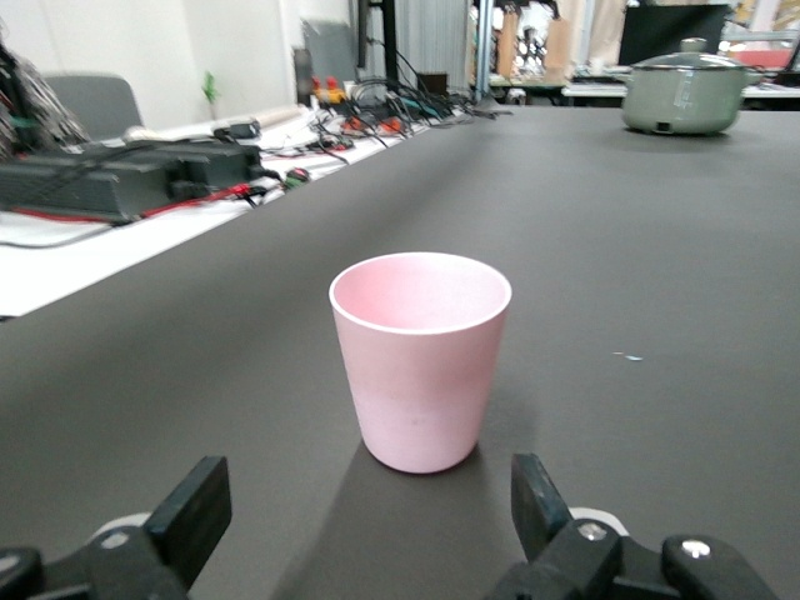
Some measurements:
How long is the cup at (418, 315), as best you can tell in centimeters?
9.9
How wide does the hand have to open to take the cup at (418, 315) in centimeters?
6.5
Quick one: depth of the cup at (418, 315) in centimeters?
23.9
